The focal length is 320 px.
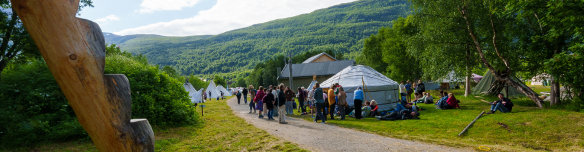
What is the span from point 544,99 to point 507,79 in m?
2.37

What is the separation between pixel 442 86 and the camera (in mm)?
46918

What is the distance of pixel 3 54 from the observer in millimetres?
11658

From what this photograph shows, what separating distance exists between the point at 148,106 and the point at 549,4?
1441 cm

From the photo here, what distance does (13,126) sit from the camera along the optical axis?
842cm

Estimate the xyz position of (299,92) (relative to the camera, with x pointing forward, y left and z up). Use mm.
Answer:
(15535, -400, -810)

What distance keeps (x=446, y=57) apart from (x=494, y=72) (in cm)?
256

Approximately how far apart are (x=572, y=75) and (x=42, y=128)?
1816cm

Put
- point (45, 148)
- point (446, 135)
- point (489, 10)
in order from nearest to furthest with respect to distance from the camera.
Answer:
point (45, 148)
point (446, 135)
point (489, 10)

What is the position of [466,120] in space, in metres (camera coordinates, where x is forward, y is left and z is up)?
(11.84, -6.60, -1.70)

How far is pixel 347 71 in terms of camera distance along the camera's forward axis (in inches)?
729

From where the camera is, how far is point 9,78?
31.8 ft

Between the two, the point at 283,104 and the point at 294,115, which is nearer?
the point at 283,104

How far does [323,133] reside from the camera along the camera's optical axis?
9.94 meters

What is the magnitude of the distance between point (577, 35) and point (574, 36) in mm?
556

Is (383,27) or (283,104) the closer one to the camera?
(283,104)

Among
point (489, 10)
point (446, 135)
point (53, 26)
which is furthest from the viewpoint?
point (489, 10)

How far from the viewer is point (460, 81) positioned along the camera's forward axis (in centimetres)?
1849

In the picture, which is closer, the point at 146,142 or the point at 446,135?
the point at 146,142

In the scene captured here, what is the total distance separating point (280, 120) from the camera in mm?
12864

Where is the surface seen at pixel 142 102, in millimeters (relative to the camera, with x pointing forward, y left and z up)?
(10579, 4799, -872)

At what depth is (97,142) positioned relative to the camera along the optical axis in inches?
60.5

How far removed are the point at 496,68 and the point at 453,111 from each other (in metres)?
4.47
